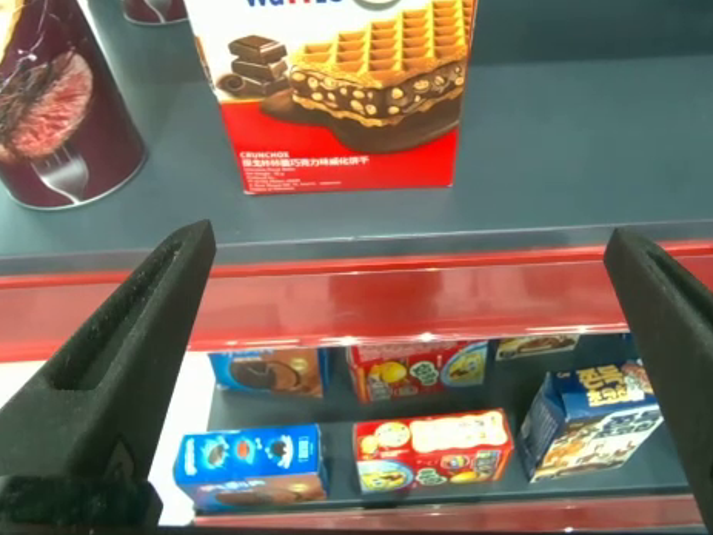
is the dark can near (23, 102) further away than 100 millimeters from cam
yes
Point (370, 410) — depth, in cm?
55.5
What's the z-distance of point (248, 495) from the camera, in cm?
46.8
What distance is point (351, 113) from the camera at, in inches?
8.0
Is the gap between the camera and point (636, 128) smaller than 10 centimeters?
no
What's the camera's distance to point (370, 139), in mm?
212
